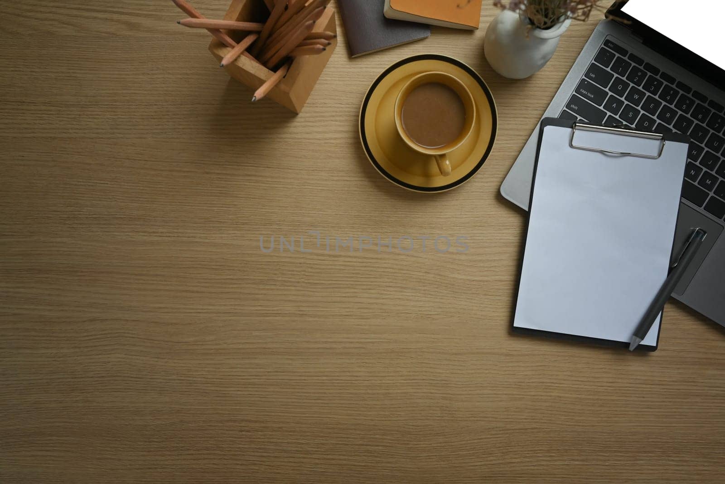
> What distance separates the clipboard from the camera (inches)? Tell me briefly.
24.6 in or so.
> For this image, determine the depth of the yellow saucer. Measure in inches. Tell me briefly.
Somewhere near 24.7 in.
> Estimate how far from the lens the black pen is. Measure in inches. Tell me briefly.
Looks like 24.1 in.
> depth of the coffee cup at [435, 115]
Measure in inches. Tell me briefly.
Roughly 23.8 in from the viewpoint.
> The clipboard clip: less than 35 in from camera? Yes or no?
Yes.
